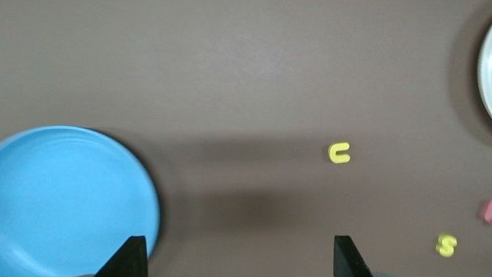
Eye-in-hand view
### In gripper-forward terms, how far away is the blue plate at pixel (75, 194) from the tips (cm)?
Looks like 19.0 centimetres.

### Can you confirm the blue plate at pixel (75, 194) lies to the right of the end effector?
No

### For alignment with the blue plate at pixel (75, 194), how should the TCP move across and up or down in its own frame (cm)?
Move the gripper 20.0 centimetres left and 3.6 centimetres down.

